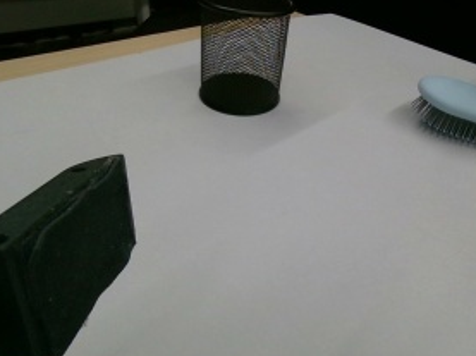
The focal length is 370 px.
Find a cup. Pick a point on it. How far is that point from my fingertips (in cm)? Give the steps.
Where the fingertips would meet: pixel (321, 175), depth ~ 11.2 cm
Cup: pixel (234, 19), depth ~ 30.2 cm
Ahead = object depth - fingertip depth = 30.2 - 11.2 = 19.0 cm
Right of the fingertips ~ -5.4 cm
Down from the fingertips ~ -12.3 cm
Distance = sqrt(ahead**2 + right**2 + down**2) = sqrt(19.0**2 + (-5.4)**2 + (-12.3)**2) = 23.3 cm
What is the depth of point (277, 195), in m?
0.277
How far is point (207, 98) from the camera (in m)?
0.364
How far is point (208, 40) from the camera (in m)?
0.328
